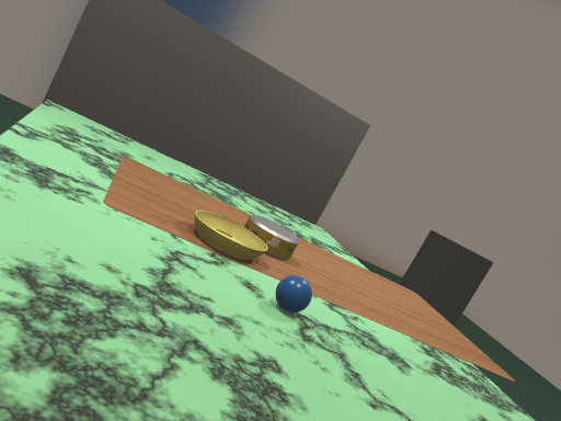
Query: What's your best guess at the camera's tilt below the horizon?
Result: ~8 deg.
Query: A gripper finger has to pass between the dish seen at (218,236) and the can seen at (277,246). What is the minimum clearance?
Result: ~0.9 in.
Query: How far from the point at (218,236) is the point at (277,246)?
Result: ~5.5 in.
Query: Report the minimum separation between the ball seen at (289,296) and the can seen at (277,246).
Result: ~6.8 in.
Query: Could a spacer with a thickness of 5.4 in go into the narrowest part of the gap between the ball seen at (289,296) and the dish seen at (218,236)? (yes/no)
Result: No.
